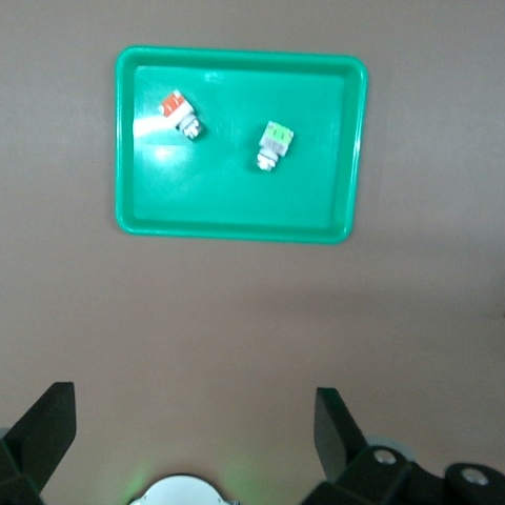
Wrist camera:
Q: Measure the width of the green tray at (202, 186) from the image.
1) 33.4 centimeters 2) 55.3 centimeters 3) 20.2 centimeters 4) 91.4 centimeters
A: 1) 33.4 centimeters
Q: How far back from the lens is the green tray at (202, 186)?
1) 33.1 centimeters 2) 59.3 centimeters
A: 2) 59.3 centimeters
